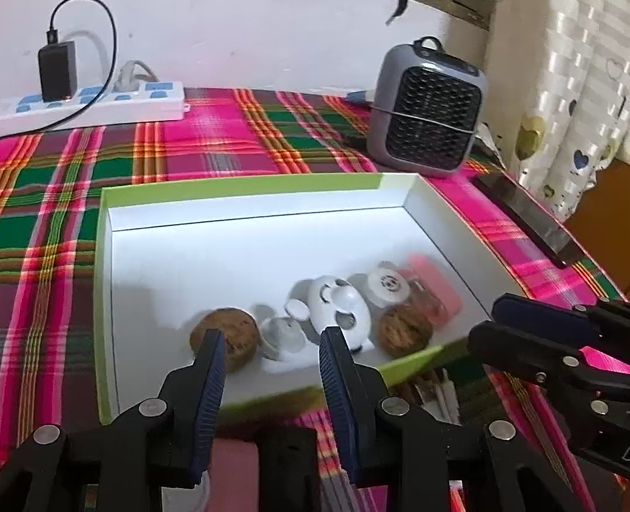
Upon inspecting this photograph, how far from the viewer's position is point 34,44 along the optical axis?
0.306m

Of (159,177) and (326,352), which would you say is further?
(159,177)

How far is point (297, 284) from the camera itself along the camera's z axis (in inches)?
8.62

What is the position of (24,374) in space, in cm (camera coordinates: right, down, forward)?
(-14.1, 6.1, 12.8)

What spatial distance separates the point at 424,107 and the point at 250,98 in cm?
24.9

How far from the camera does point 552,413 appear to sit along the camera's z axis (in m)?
0.184

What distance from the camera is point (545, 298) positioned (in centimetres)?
27.1

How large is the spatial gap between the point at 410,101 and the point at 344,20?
255 millimetres

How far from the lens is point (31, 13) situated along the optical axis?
0.906ft

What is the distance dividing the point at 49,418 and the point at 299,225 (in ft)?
0.663

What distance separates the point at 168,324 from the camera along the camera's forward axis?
0.175 metres

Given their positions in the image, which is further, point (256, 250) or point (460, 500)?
point (256, 250)

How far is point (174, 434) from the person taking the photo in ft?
0.234

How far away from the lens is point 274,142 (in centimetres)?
36.2

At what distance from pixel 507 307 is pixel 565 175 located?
0.860 m

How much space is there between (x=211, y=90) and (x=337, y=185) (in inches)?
12.10

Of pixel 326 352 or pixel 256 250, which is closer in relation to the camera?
pixel 326 352

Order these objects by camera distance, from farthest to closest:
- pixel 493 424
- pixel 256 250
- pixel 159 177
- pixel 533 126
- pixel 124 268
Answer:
pixel 533 126
pixel 159 177
pixel 256 250
pixel 124 268
pixel 493 424

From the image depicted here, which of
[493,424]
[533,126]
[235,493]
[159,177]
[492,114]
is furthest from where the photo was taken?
[492,114]

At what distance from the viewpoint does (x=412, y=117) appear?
32.7cm

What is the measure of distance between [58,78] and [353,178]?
33.7 centimetres

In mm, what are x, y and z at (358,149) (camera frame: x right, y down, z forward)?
(51, -119, 393)

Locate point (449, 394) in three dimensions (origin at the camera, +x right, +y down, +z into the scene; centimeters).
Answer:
(7.0, 7.1, 16.6)
